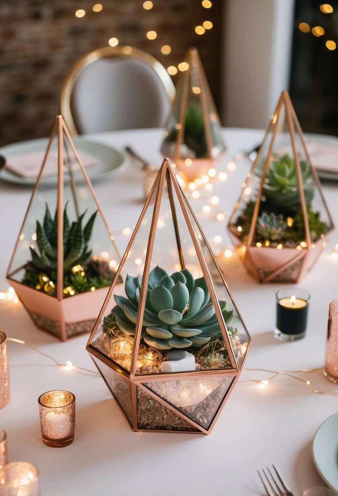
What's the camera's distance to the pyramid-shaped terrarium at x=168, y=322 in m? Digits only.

0.83

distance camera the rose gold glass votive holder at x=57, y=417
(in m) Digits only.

0.84

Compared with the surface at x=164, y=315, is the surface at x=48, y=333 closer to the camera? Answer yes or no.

no

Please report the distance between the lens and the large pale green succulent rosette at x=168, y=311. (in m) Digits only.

0.83

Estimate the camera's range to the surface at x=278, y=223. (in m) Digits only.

1.11

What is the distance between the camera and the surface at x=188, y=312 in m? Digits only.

0.85

